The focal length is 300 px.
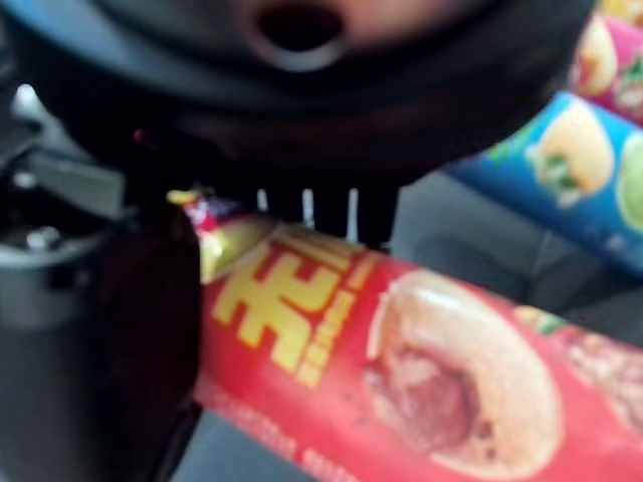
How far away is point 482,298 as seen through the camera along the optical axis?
0.252 feet

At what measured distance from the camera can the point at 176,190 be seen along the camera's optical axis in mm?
64

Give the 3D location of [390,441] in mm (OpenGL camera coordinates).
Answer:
(15, -41, -66)

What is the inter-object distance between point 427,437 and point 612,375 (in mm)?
42

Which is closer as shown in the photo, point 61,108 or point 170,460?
point 61,108

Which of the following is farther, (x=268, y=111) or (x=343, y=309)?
(x=343, y=309)

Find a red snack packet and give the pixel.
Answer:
(402, 363)

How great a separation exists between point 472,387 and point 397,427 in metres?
0.019

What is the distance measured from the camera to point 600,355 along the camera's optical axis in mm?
67

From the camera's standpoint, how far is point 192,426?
0.272ft

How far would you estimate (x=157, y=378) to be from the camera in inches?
2.61

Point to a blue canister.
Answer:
(564, 171)

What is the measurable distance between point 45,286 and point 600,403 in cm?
10.5

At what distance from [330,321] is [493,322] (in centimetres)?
3.9

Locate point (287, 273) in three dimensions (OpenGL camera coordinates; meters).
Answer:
(-0.009, -0.006, -0.081)

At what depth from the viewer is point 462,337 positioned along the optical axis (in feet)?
0.231

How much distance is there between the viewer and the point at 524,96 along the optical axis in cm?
5.1

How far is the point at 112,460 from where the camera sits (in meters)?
0.061
